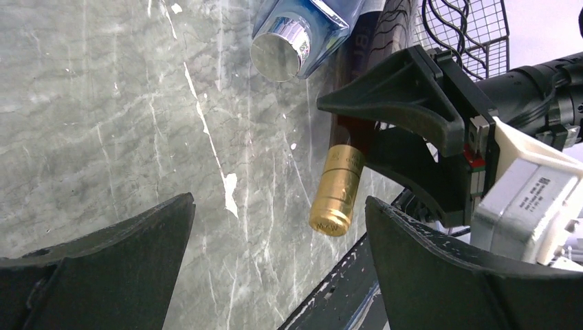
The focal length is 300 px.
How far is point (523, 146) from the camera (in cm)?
13.9
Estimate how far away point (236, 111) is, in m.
0.23
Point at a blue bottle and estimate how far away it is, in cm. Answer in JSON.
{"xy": [302, 29], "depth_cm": 18.2}
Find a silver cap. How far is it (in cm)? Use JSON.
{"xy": [280, 46], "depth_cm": 17.8}
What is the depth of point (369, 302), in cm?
34.8
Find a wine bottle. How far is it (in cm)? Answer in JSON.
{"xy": [350, 130], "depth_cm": 23.3}
